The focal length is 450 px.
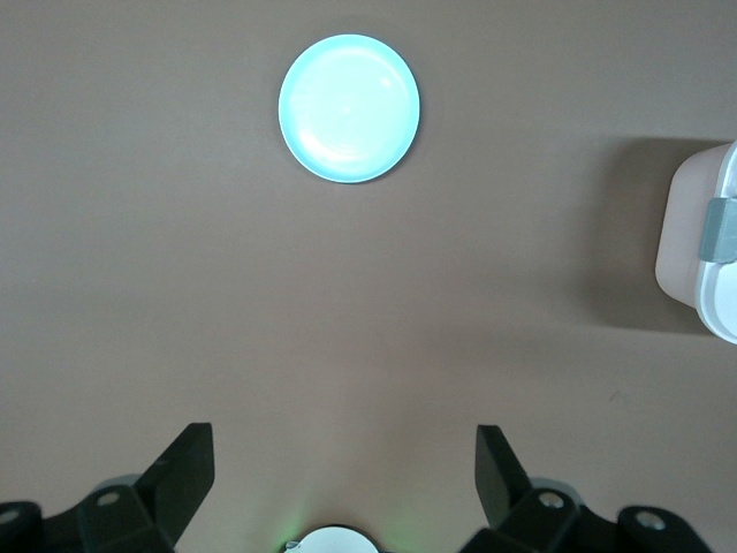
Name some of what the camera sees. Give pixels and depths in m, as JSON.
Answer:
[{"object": "white lidded box", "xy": [703, 255], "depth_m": 0.459}]

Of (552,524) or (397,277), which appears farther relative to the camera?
(397,277)

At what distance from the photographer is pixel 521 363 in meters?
0.644

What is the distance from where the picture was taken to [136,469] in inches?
28.33

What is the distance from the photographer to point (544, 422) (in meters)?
0.658

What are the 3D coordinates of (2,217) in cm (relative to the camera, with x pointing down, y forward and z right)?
(-9.6, 65.7, -54.9)

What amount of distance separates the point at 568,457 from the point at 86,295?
2.514ft

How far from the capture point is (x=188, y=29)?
1.946 feet

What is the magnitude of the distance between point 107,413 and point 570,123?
80.8cm

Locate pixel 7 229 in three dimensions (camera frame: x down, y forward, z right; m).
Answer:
(-0.077, 0.661, -0.545)

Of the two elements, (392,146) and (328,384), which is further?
(328,384)

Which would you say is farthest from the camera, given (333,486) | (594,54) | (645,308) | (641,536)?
(333,486)

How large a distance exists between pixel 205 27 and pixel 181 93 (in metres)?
0.093

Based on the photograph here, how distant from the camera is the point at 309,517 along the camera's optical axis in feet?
2.342

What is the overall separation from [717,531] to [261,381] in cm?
72.4

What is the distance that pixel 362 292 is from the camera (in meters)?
0.641

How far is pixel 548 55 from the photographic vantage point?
1.868 ft

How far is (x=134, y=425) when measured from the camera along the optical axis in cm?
70.5
